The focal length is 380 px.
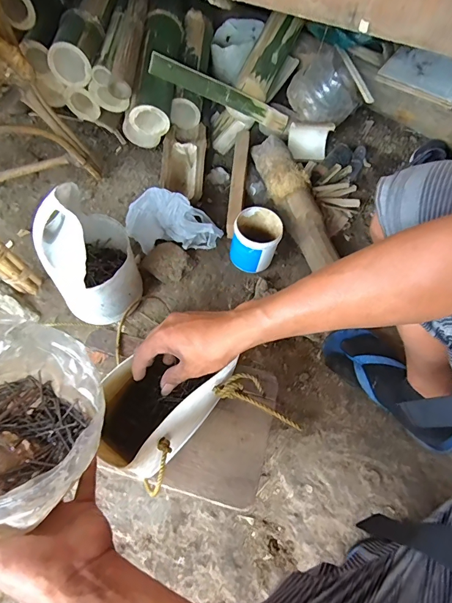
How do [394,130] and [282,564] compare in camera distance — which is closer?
[282,564]

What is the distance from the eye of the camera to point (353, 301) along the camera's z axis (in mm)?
333

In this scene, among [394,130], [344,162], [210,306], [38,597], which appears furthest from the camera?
[394,130]

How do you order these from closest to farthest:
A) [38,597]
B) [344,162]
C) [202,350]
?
[38,597] → [202,350] → [344,162]

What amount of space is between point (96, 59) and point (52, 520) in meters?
0.895

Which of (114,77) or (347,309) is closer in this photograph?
(347,309)

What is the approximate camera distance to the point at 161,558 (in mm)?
575

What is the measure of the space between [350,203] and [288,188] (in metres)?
0.186

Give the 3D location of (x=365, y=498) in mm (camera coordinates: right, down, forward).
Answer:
(230, 324, 625)

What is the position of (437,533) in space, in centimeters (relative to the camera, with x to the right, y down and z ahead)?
(19.1, 20.9, 34.1)

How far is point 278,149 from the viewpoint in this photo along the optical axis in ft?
2.946

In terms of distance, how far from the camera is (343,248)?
0.879 m

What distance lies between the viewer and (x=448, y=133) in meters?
0.992

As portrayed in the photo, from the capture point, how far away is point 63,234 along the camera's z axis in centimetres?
56.8

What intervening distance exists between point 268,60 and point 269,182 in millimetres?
351

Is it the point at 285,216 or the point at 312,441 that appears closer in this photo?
the point at 312,441

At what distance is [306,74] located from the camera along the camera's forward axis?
3.087 feet

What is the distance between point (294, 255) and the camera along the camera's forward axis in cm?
84.5

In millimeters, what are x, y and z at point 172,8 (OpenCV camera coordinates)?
(-140, -762, 966)

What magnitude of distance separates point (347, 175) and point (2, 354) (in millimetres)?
880

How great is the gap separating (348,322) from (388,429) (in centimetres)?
41.6

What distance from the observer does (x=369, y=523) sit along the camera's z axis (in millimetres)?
421

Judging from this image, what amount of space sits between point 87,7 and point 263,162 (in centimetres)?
58.1
